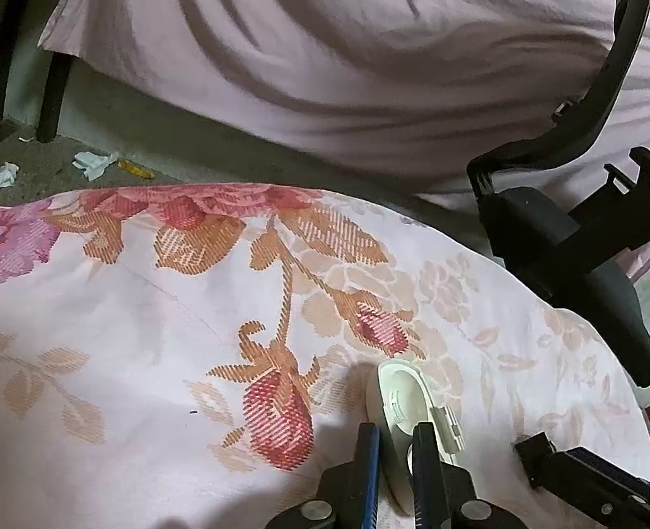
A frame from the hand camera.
From the camera, how far is the hanging pink sheet at column 358, row 36? Answer in a sentence.
The picture puts the hanging pink sheet at column 358, row 36 at a depth of 72.9 centimeters.
Could you tell me how far apart the flowered pink cloth at column 106, row 352 and the hanging pink sheet at column 358, row 36 really are? Answer in a sentence.
The flowered pink cloth at column 106, row 352 and the hanging pink sheet at column 358, row 36 sit about 82.3 centimeters from each other.
Can you tell how far the flowered pink cloth at column 106, row 352 is from the camera? Answer in a sentence.
The flowered pink cloth at column 106, row 352 is at a depth of 9.5 centimeters.
What's the camera's distance to the white oval plastic case at column 399, row 399? Answer in a sentence.
The white oval plastic case at column 399, row 399 has a depth from the camera of 12.3 centimeters.
If I'm looking through this camera, how far away is the spot at pixel column 279, row 319? Answer in a sentence.
The z-distance from the camera to the spot at pixel column 279, row 319 is 13.4 centimeters.
